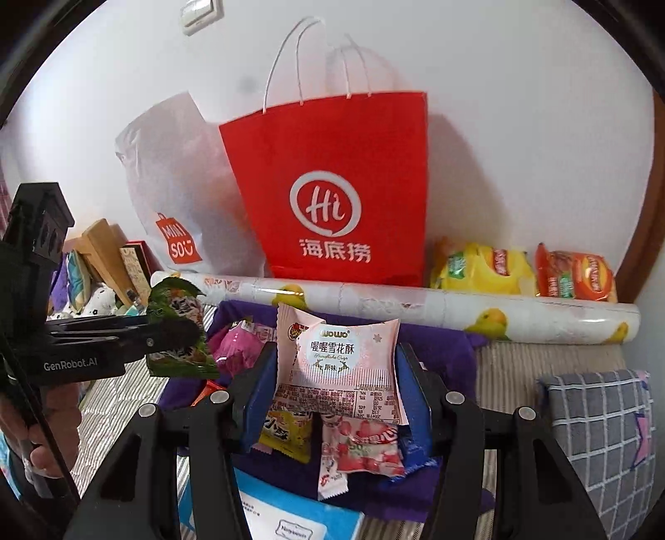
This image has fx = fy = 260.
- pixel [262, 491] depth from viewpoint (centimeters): 15.0
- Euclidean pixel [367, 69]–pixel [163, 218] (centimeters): 37.1
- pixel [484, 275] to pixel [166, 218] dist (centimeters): 47.4
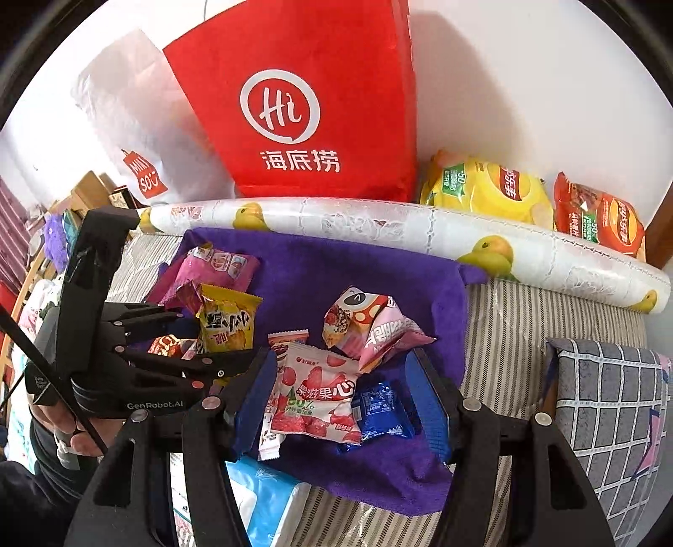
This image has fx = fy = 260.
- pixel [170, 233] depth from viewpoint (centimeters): 34.6
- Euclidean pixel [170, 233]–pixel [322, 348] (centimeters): 31.7
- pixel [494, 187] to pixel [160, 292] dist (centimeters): 38.8
